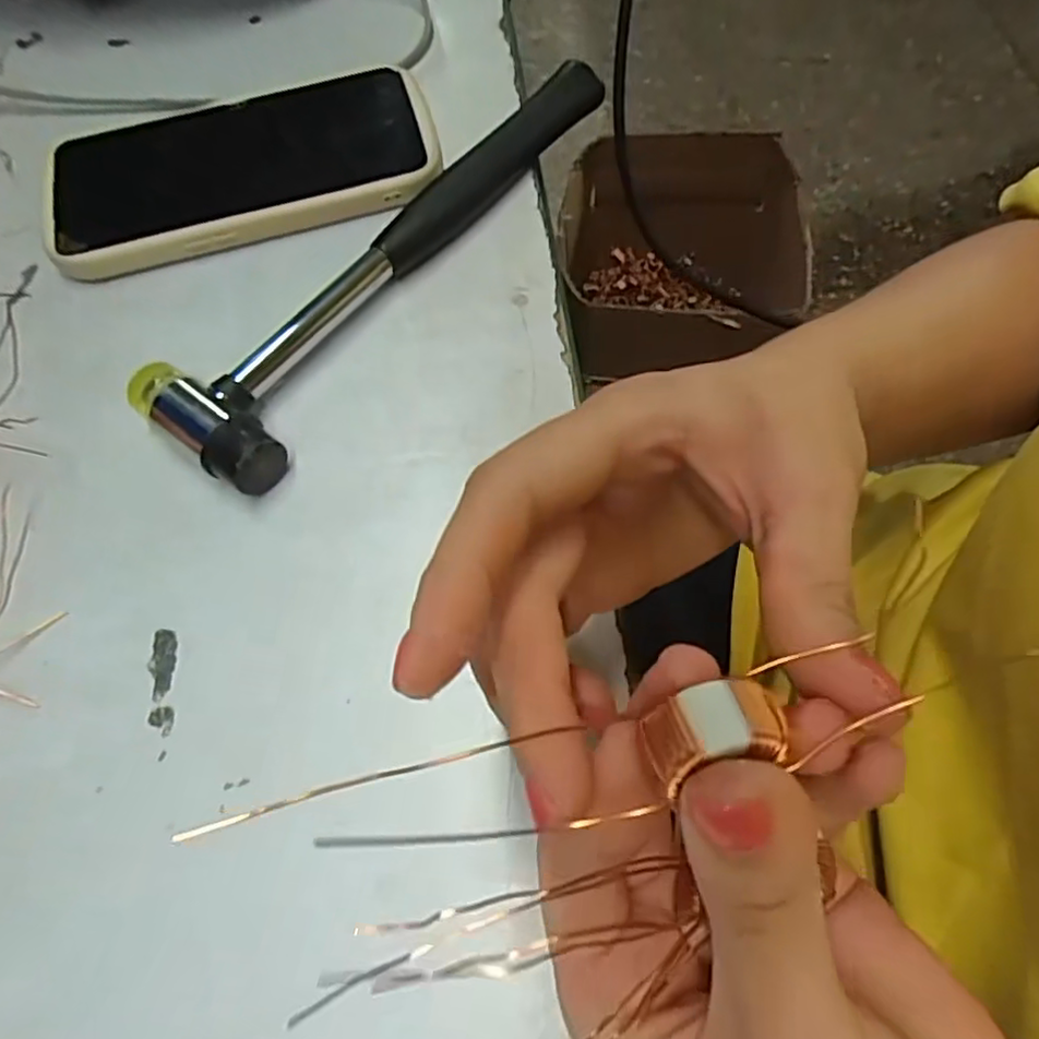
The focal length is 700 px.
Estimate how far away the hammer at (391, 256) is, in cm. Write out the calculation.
Opposite edges: (148, 419), (605, 89)
True size across the view ≈ 22.7 cm
Size in pixels = √((605 - 148)² + (419 - 89)²) = 564 px
Depth = focal length × true size / size in pixels = 700 × 22.7 / 564 = 28.2 cm
